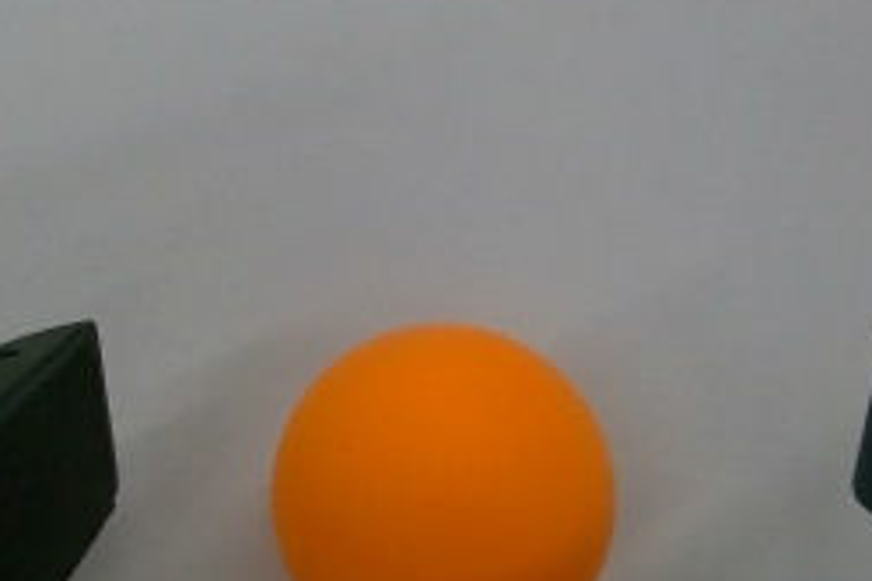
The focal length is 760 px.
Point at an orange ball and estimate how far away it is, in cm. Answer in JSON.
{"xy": [443, 498], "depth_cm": 7.7}
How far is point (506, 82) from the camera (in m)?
0.155
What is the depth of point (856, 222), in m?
0.150
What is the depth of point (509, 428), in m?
0.080
